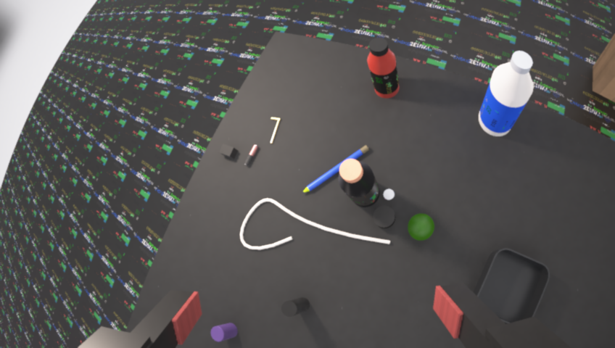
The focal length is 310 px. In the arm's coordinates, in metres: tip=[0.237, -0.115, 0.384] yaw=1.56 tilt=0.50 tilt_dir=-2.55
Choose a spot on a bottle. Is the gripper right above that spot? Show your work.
Bottle: at (358, 183)
Where the gripper would land: (385, 276)
Offset right in the picture ≈ -0.021 m
Offset up in the picture ≈ 0.131 m
Picture right, in the arm's axes = (cos(yaw), sin(yaw)) = (cos(1.56), sin(1.56)) = (0.011, 1.000)
Picture up, in the arm's axes = (-sin(yaw), cos(yaw)) = (-1.000, 0.011)
Move = offset right × picture right + offset up × picture up = -0.021 × (0.011, 1.000) + 0.131 × (-1.000, 0.011) = (-0.131, -0.020) m
Goal = tip + move = (0.237, -0.115) + (-0.131, -0.020) = (0.106, -0.135) m
Distance to move = √((-0.131)² + (-0.020)²) = 0.133 m
Lined up (within 0.02 m)? 0.133 ≥ 0.02, so no
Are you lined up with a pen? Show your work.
Pen: at (334, 170)
Where the gripper would land: (385, 276)
Offset right in the picture ≈ -0.078 m
Offset up in the picture ≈ 0.189 m
Picture right, in the arm's axes = (cos(yaw), sin(yaw)) = (cos(1.56), sin(1.56)) = (0.011, 1.000)
Picture up, in the arm's axes = (-sin(yaw), cos(yaw)) = (-1.000, 0.011)
Move = offset right × picture right + offset up × picture up = -0.078 × (0.011, 1.000) + 0.189 × (-1.000, 0.011) = (-0.190, -0.076) m
Goal = tip + move = (0.237, -0.115) + (-0.190, -0.076) = (0.047, -0.191) m
Distance to move = √((-0.190)² + (-0.076)²) = 0.205 m
Lined up (within 0.02 m)? 0.205 ≥ 0.02, so no
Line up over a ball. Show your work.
Ball: at (420, 227)
Where the gripper would land: (385, 276)
Offset right in the picture ≈ 0.060 m
Offset up in the picture ≈ 0.072 m
Picture right, in the arm's axes = (cos(yaw), sin(yaw)) = (cos(1.56), sin(1.56)) = (0.011, 1.000)
Picture up, in the arm's axes = (-sin(yaw), cos(yaw)) = (-1.000, 0.011)
Move = offset right × picture right + offset up × picture up = 0.060 × (0.011, 1.000) + 0.072 × (-1.000, 0.011) = (-0.071, 0.061) m
Goal = tip + move = (0.237, -0.115) + (-0.071, 0.061) = (0.166, -0.054) m
Distance to move = √((-0.071)² + 0.061²) = 0.094 m
Lined up to begin with (within 0.02 m)? 0.094 ≥ 0.02, so no
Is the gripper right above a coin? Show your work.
Coin: at (389, 194)
Where the gripper would land: (385, 276)
Offset right in the picture ≈ 0.014 m
Offset up in the picture ≈ 0.136 m
Picture right, in the arm's axes = (cos(yaw), sin(yaw)) = (cos(1.56), sin(1.56)) = (0.011, 1.000)
Picture up, in the arm's axes = (-sin(yaw), cos(yaw)) = (-1.000, 0.011)
Move = offset right × picture right + offset up × picture up = 0.014 × (0.011, 1.000) + 0.136 × (-1.000, 0.011) = (-0.136, 0.015) m
Goal = tip + move = (0.237, -0.115) + (-0.136, 0.015) = (0.101, -0.100) m
Distance to move = √((-0.136)² + 0.015²) = 0.137 m
Lined up (within 0.02 m)? 0.137 ≥ 0.02, so no
